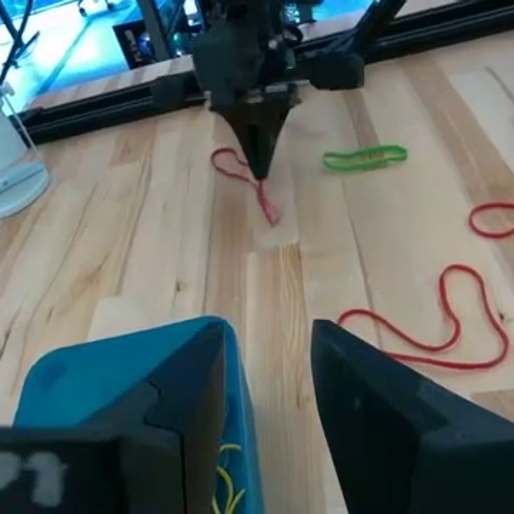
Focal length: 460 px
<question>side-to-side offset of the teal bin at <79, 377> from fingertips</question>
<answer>I'd say 10.4 cm to the left.</answer>
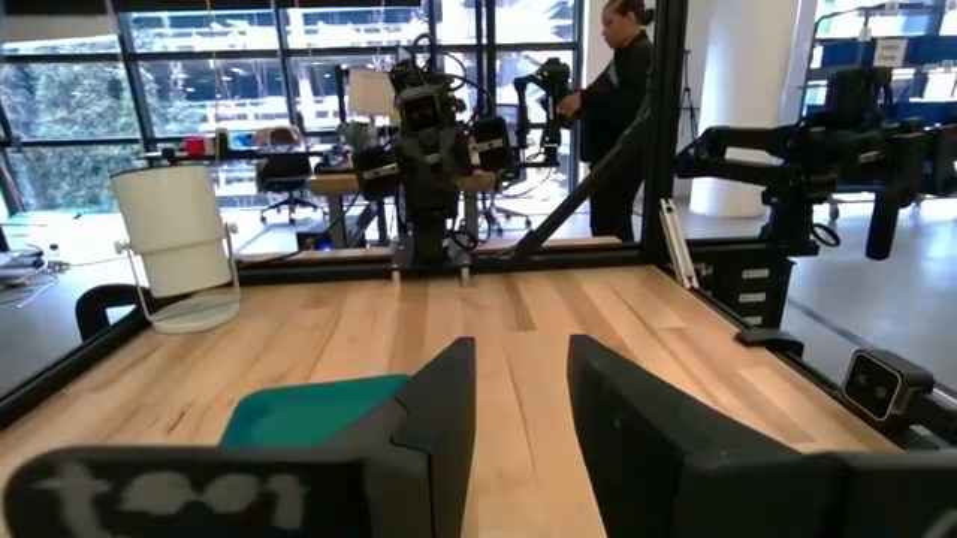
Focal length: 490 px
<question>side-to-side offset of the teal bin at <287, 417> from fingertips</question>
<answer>I'd say 15.0 cm to the left.</answer>
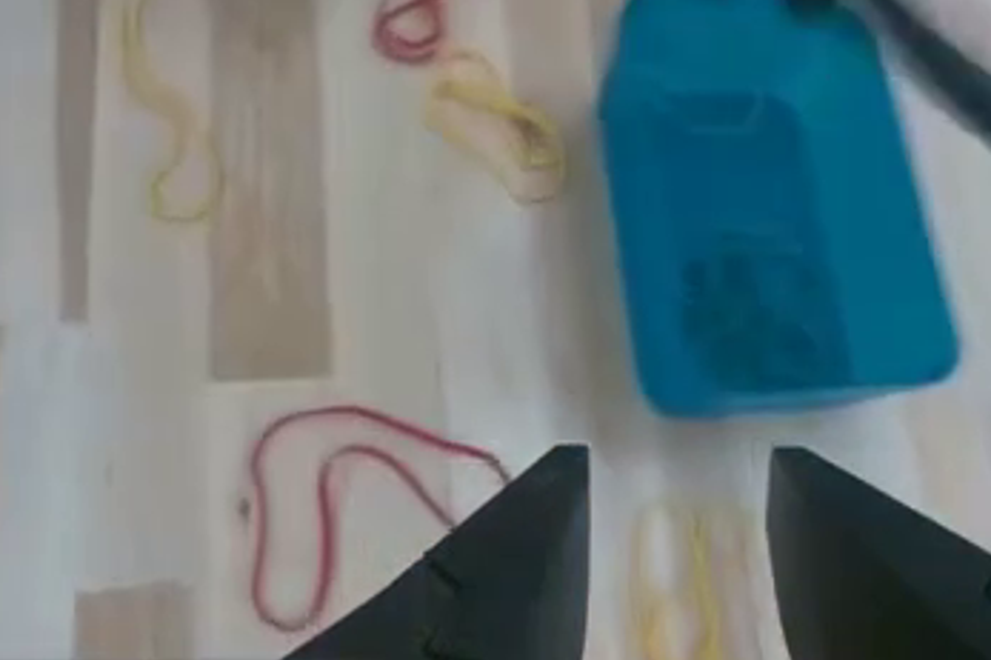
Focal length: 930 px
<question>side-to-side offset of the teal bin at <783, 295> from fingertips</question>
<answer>I'd say 7.8 cm to the right.</answer>
